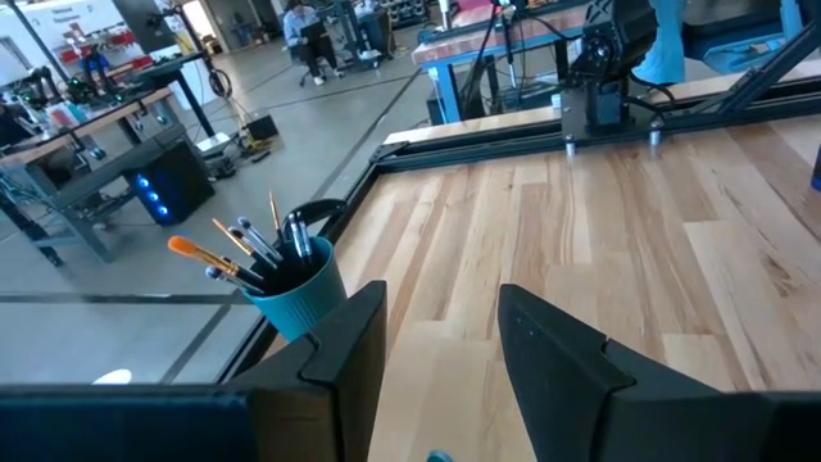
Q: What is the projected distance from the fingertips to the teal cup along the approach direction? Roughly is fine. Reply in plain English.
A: Estimated 194 mm.
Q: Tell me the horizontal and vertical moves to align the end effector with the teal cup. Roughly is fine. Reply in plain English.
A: Roughly 104 mm to the left and 113 mm down.
